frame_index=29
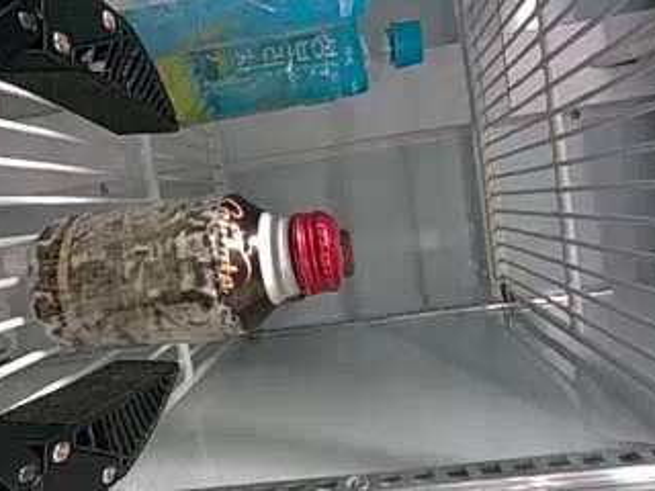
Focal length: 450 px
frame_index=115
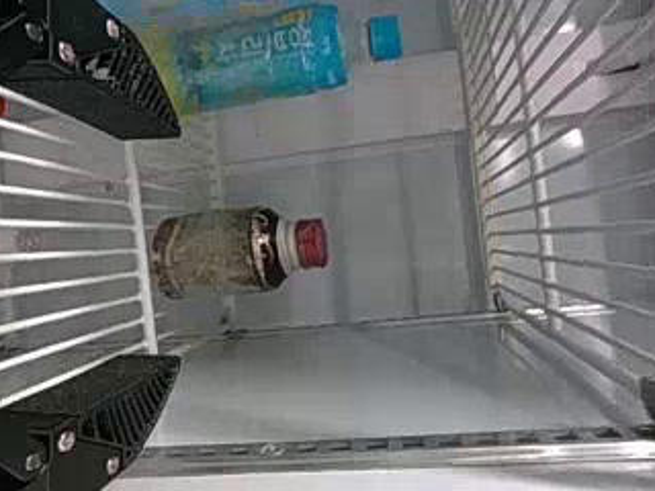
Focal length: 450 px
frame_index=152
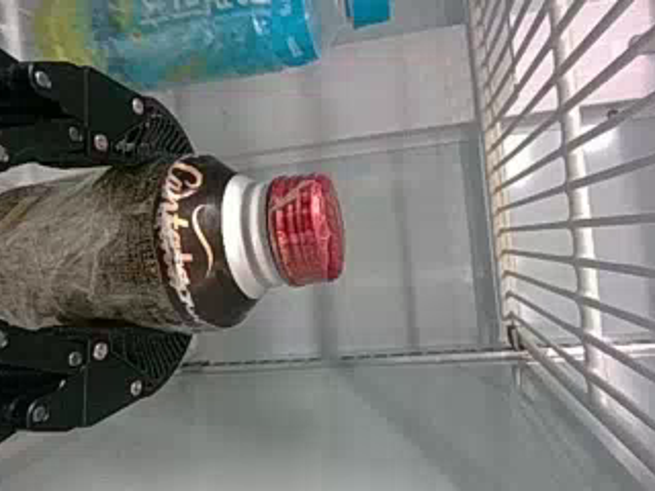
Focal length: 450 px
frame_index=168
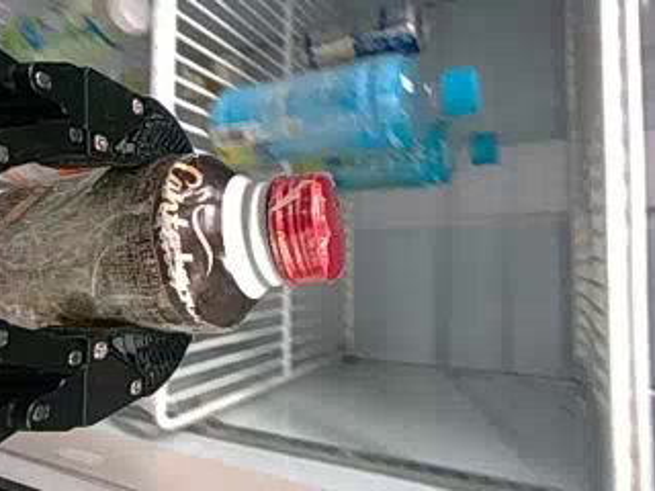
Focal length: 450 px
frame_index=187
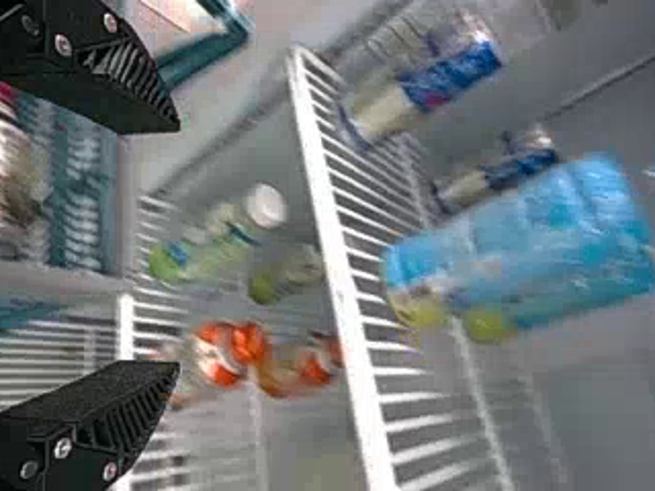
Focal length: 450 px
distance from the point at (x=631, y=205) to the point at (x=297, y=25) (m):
0.29
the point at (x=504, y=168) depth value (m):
0.43
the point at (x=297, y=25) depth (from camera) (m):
0.38
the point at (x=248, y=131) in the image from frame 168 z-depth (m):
0.35
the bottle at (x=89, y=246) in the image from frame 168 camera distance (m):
0.14
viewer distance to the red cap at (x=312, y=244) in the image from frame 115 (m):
0.33
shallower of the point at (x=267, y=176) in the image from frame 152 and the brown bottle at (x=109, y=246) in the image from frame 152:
brown bottle at (x=109, y=246) in the image from frame 152
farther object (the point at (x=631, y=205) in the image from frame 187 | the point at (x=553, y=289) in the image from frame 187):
point at (x=553, y=289) in the image from frame 187
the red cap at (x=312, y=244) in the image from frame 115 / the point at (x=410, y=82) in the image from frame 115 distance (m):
0.24
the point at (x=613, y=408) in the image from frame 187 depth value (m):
0.46
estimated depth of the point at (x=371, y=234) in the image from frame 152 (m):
0.40
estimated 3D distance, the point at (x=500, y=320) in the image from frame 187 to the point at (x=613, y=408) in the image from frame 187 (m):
0.20
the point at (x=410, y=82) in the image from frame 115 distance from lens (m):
0.46
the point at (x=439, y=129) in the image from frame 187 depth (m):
0.54
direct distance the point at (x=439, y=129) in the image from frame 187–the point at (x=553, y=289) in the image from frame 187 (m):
0.25
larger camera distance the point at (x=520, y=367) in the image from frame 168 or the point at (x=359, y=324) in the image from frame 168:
point at (x=359, y=324) in the image from frame 168
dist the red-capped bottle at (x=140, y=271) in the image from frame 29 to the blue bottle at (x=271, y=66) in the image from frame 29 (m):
0.19
